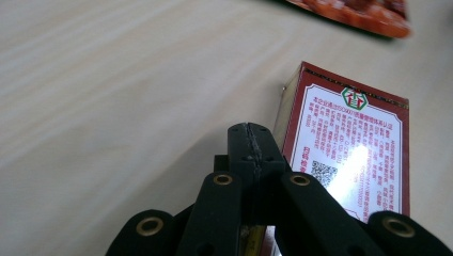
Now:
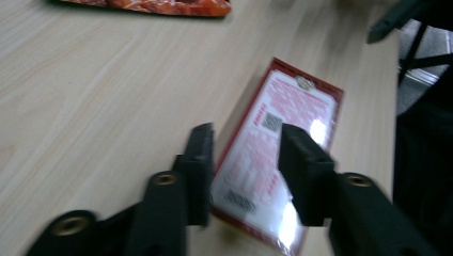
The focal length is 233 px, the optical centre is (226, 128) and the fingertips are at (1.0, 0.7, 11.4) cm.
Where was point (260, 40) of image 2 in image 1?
[435, 84]
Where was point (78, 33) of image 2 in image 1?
[221, 16]
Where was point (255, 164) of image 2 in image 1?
out of view
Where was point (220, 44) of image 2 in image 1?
[385, 76]
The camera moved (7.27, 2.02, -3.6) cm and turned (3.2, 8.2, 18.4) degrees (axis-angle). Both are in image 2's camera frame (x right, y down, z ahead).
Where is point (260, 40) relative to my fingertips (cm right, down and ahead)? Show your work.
In image 1: (435, 84)
Lens distortion: small
With the camera's turn undone = (435, 84) rotated by (-3.2, -8.2, -18.4) degrees = (360, 50)
Shift in x = 360 - 260 = 100 px
Pixels from centre = 360 - 226 = 134 px
Depth = (focal length * move right - pixels from centre * move ahead) / shift = (233 * 7.27 - 134 * (-3.6)) / 100 = (1693.91 - (-482.4)) / 100 = 2176.31 / 100 = 21.8 cm
Right of the camera = (x - centre x) * depth / focal length = (260 - 226) * 21.8 / 233 = 3.2 cm
Down from the camera = (y - centre y) * depth / focal length = (40 - 128) * 21.8 / 233 = -8.2 cm
From the fingertips = (right, down, depth) - fingertips = (3.2, -8.2, 21.8) - (1.0, 0.7, 11.4) = (2.2, -8.9, 10.4) cm
Between the fingers? no
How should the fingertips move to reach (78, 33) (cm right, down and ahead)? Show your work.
In image 1: (221, 16)
Lens distortion: small
With the camera's turn undone = (221, 16) rotated by (-3.2, -8.2, -18.4) degrees = (155, 42)
Shift in x = 155 - 78 = 77 px
Pixels from centre = 155 - 226 = -71 px
Depth = (focal length * move right - pixels from centre * move ahead) / shift = (233 * 7.27 - (-71) * (-3.6)) / 77 = (1693.91 - 255.6) / 77 = 1438.31 / 77 = 18.7 cm
Right of the camera: about -12.1 cm
Down from the camera: about -7.7 cm
From the fingertips = (right, down, depth) - fingertips = (-12.1, -7.7, 18.7) - (1.0, 0.7, 11.4) = (-13.1, -8.4, 7.3) cm
Between the fingers? no
